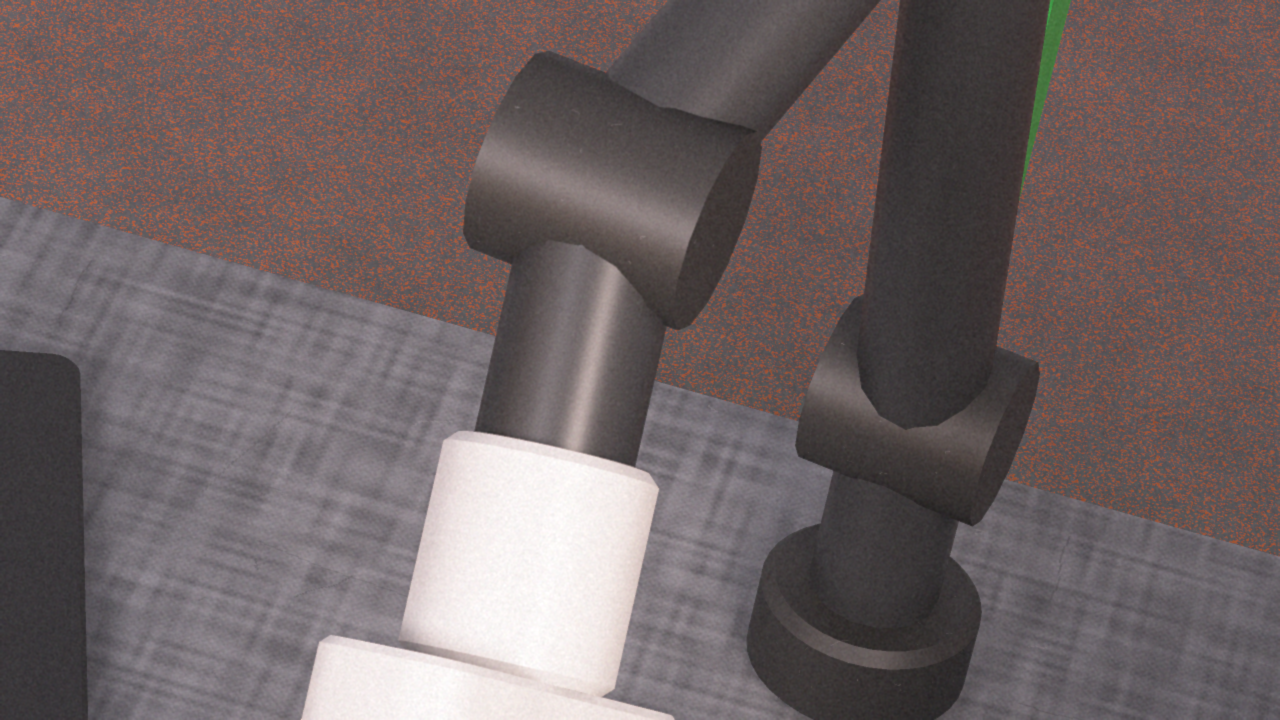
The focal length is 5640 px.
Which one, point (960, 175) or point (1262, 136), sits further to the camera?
point (1262, 136)

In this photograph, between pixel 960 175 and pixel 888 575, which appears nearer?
pixel 960 175

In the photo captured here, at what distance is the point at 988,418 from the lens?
1736 millimetres

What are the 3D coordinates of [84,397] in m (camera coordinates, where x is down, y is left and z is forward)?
(0.012, 0.185, 1.876)

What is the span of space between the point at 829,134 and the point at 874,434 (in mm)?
1945

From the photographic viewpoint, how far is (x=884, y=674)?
1.79m

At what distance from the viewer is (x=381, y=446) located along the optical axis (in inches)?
74.08

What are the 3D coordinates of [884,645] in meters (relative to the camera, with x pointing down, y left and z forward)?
(0.091, -0.078, 1.789)

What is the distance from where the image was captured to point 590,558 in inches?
56.22

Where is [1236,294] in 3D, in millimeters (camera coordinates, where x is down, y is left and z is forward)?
(-42, -383, 3618)

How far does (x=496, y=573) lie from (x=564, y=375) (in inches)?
2.12

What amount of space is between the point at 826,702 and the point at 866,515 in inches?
2.64

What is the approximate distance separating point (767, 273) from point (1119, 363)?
0.23 meters

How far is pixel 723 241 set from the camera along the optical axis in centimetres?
146.4

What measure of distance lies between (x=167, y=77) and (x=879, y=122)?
470 millimetres

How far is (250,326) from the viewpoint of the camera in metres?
1.92

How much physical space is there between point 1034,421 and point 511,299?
2.05 metres

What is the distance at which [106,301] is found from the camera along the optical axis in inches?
75.53

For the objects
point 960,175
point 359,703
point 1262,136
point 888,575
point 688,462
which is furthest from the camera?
point 1262,136

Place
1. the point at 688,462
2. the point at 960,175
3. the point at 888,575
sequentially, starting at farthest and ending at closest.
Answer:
the point at 688,462
the point at 888,575
the point at 960,175

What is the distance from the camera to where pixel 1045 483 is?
11.258 feet

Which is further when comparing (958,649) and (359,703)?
(958,649)

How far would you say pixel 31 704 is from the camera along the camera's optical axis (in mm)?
1736
